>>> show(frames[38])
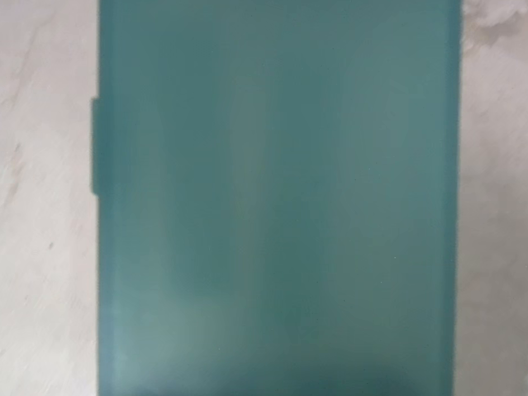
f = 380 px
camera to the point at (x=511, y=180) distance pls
14.5 centimeters or so.
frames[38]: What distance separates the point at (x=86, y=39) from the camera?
It's 18.3 centimeters away.
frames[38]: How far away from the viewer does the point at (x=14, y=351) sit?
Its depth is about 15.6 centimeters.
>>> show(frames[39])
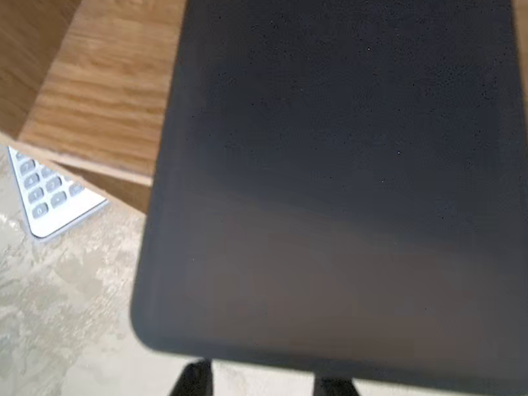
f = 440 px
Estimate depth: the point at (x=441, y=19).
Maybe 9.3 centimeters.
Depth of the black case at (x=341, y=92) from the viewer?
It's 9.1 centimeters away.
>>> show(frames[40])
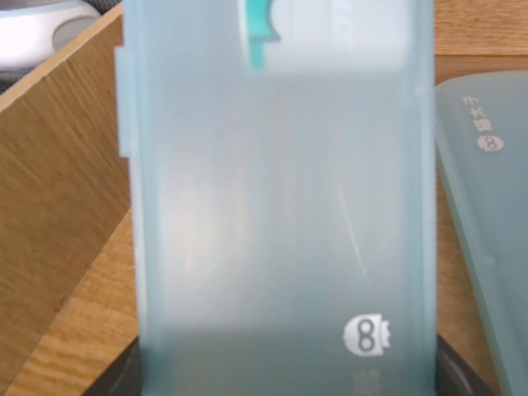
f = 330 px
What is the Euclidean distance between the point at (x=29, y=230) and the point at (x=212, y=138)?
Somewhere around 11.7 centimeters.
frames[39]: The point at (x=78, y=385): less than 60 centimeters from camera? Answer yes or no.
yes
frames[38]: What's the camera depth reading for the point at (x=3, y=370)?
Roughly 15.5 centimeters from the viewpoint.
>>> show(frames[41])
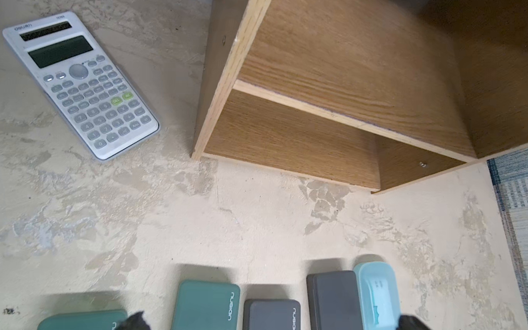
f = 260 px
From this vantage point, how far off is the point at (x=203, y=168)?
The camera is 34.6 centimeters from the point at (x=203, y=168).
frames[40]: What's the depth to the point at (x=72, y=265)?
The camera is 16.9 centimeters from the point at (x=72, y=265).
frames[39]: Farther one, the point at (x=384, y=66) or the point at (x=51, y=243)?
The point at (x=51, y=243) is farther.
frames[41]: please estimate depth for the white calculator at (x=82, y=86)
About 30.8 centimeters from the camera.
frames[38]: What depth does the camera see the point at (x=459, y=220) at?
Around 14.4 centimeters.
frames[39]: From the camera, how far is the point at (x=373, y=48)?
Approximately 9.2 centimeters.
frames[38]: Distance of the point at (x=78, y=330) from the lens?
Its depth is about 15.5 centimeters.
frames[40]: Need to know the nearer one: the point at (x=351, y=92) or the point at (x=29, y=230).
Going with the point at (x=351, y=92).
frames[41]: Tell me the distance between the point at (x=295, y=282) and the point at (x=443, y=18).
Best guess: 40.3 centimeters.
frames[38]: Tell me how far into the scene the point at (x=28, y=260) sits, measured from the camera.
Somewhere near 16.4 centimeters.
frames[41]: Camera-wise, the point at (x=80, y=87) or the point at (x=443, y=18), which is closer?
The point at (x=80, y=87).
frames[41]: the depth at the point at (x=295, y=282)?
Estimated at 34.2 centimeters.
